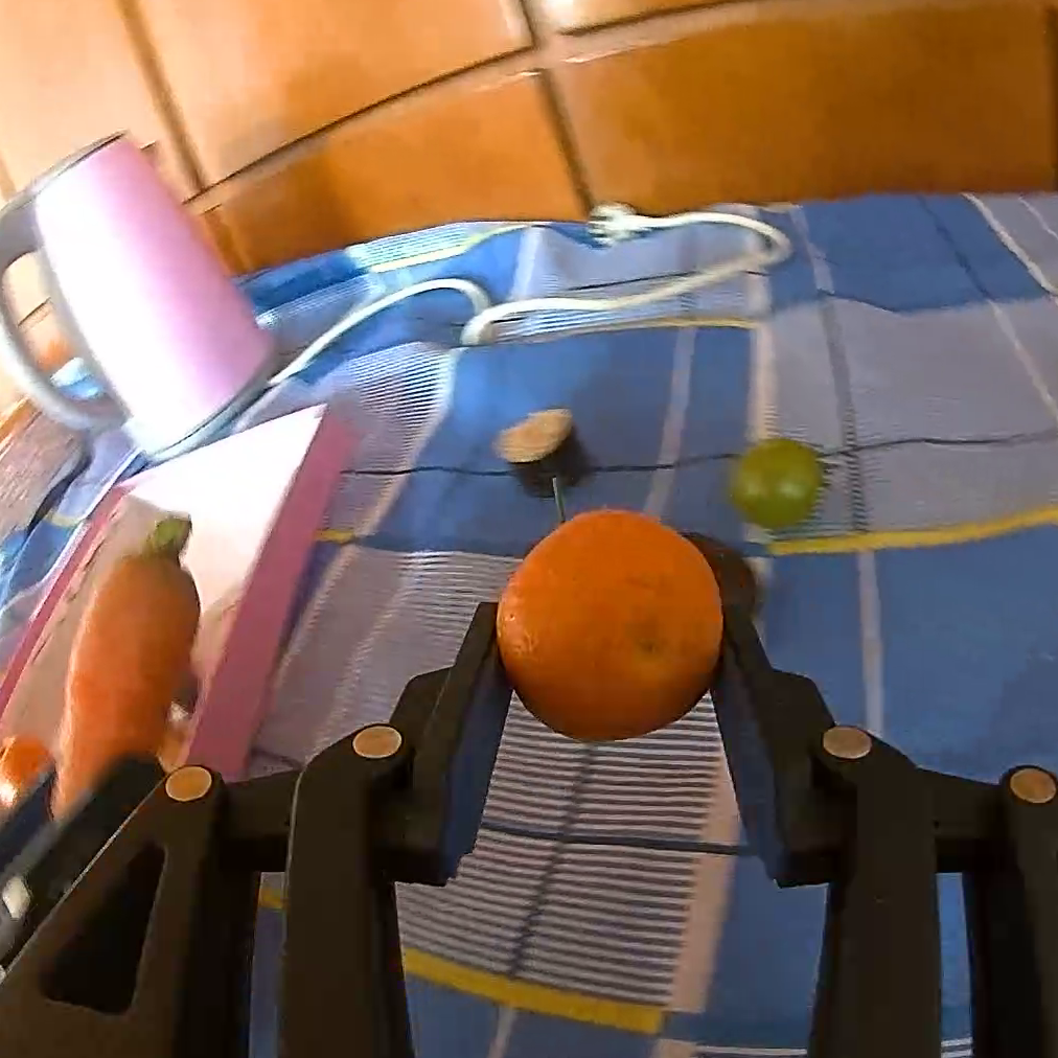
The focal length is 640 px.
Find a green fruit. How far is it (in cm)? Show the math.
Location: (776, 482)
Opposite edges: (732, 461), (818, 504)
Apparent size = √((818 − 732)² + (504 − 461)²) = 96 px
Physical size ≈ 3.4 cm
Distance = focal length × physical size ÷ apparent size = 640 × 3.4 ÷ 96 = 22.7 cm
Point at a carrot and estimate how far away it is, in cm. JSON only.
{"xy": [128, 660], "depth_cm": 11.4}
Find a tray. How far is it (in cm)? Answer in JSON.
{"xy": [279, 555], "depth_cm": 24.3}
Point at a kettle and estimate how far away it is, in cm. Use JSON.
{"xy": [133, 304], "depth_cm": 35.3}
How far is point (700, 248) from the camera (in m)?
0.396
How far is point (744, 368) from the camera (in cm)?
30.5
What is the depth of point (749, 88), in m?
0.407
